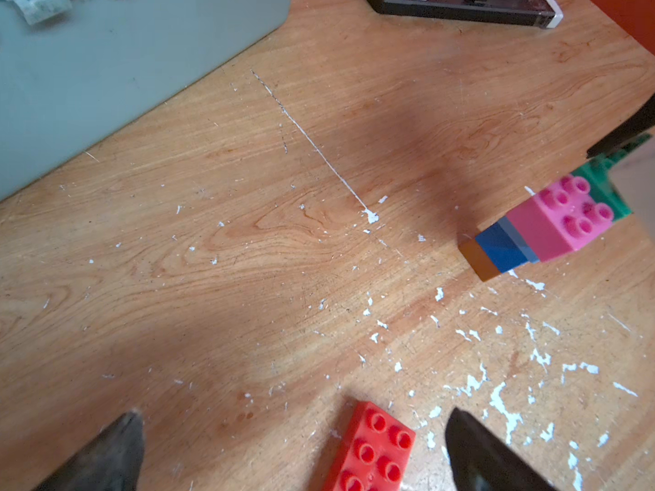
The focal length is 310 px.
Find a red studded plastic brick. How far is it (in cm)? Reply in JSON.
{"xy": [360, 490], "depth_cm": 16.0}
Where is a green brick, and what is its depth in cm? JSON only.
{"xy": [596, 167], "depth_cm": 17.6}
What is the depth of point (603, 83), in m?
0.394
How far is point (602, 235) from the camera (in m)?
0.287
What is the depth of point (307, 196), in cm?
25.0
